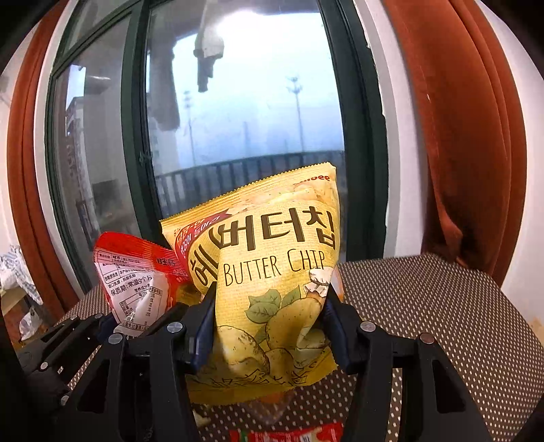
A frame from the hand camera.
Q1. pixel column 269, row 317 vs pixel column 220, row 74, which is further away
A1. pixel column 220, row 74

Q2. Estimate how far pixel column 172, row 123 lies from pixel column 269, row 317 in the physical scene. Use centimeters.
A2. about 76.4 centimetres

Q3. depth from camera for pixel column 310, row 346
Use centimeters.
A3. about 8.9 centimetres

Q4. Find the real distance, not the image one, between pixel column 310, row 126 and pixel column 446, row 187. Use centimeters.
A4. about 43.6 centimetres

Q5. Checking: how far is pixel column 310, row 126 from my camera right now, in centimeters?
A5. about 58.8 centimetres

